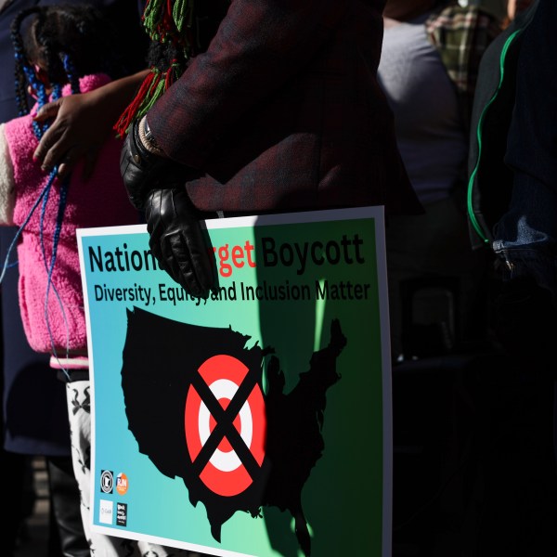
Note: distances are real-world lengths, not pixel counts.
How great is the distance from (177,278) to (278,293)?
214 millimetres

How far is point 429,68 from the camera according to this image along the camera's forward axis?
281 centimetres

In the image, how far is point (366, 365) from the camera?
1.53 m

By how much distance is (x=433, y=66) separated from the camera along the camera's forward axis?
2812 millimetres

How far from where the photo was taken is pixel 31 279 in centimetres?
213

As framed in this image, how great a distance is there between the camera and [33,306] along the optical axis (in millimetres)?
2121

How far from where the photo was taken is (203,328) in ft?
5.72

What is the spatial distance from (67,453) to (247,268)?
38.5 inches

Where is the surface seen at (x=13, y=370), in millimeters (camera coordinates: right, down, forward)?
(-706, 246, 2400)

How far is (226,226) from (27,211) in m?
0.62

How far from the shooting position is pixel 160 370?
182 cm

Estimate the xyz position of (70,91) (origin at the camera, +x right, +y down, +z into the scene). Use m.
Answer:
(-0.49, -0.44, 2.11)

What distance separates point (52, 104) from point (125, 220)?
0.31 meters

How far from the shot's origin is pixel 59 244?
6.89 ft

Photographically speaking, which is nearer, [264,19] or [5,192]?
[264,19]

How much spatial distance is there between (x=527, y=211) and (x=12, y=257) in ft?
4.66

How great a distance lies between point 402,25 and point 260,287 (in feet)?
5.13

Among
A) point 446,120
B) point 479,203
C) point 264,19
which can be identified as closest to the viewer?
point 264,19

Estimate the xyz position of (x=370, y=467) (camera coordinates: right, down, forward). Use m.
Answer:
(0.16, 0.32, 1.54)

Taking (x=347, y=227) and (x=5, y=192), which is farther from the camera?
(x=5, y=192)

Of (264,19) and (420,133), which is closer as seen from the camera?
(264,19)

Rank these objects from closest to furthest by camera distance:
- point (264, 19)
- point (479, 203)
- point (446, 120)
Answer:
point (264, 19), point (479, 203), point (446, 120)

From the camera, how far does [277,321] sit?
1642 millimetres
